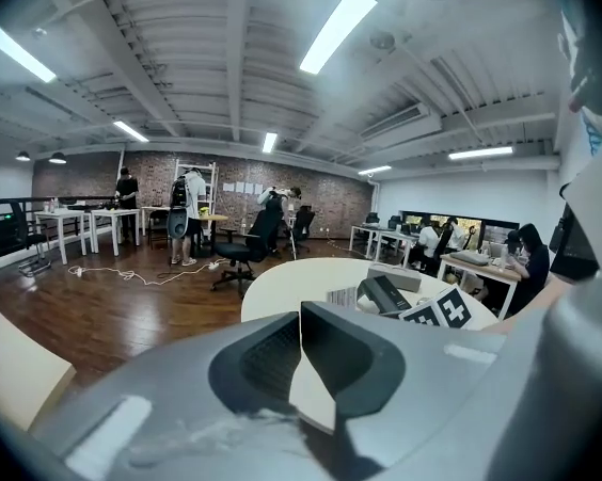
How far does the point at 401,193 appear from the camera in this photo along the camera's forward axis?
15.544 feet

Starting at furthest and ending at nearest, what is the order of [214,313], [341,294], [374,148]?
[374,148], [214,313], [341,294]

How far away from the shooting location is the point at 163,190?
11.379 ft

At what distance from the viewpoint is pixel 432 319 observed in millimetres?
172

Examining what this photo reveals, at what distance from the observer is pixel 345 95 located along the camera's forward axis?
1.788 meters

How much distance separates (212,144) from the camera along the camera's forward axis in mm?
3669

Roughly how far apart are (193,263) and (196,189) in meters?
1.171

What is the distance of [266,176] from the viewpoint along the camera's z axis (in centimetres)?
440.3

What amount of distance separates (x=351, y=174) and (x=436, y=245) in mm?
3827

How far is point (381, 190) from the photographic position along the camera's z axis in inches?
214.88

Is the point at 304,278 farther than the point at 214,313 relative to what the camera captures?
No

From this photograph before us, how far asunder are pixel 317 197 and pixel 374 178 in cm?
235.4

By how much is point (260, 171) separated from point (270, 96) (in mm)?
2375

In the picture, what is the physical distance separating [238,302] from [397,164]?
538.8 centimetres

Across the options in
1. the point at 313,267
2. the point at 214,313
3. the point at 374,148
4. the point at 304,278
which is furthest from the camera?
the point at 374,148

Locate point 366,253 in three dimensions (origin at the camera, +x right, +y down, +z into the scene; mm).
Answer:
(1761, 363, 4187)

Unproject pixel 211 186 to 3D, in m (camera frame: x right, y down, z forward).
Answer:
(-2.175, -1.297, 3.465)

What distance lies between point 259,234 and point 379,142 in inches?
124.53

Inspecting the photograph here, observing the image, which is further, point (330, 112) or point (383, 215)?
point (383, 215)

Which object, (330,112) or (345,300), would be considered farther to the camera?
(330,112)

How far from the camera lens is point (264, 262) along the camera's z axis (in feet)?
9.123

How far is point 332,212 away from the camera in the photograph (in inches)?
210.21

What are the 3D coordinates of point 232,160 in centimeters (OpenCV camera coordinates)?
(-195.2, -224.2, 399.0)
